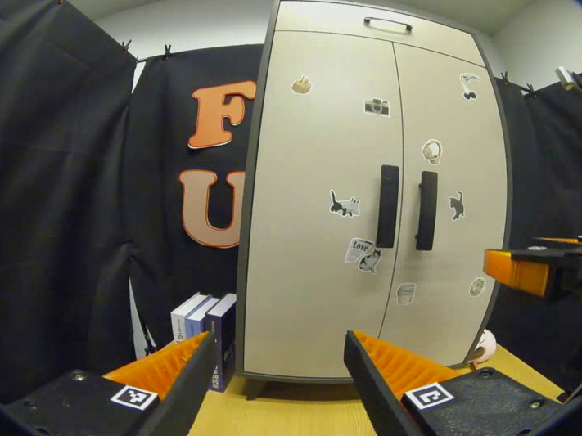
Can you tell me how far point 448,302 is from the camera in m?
0.417

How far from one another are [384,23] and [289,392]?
40.38 inches

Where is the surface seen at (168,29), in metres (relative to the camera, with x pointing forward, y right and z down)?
(0.886, -0.620, -1.089)

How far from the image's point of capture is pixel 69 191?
636 millimetres

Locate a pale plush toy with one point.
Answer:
(483,347)

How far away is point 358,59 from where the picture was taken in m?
0.414

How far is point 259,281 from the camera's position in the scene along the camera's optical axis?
0.439 metres

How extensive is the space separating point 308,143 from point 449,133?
10.93 inches

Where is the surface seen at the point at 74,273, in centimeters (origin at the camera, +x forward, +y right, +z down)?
(66.8, -75.2, 23.3)

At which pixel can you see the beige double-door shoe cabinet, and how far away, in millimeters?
[332,155], 424 millimeters

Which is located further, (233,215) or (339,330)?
(233,215)

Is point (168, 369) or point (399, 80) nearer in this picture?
point (168, 369)

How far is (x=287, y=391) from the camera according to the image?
0.525 metres

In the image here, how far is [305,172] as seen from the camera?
426mm

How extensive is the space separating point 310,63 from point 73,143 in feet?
2.627

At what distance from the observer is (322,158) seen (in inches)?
16.71

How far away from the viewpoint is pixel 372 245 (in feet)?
1.407

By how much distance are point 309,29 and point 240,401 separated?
0.973 m

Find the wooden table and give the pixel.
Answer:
(285, 434)

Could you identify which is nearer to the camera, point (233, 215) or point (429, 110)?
point (429, 110)
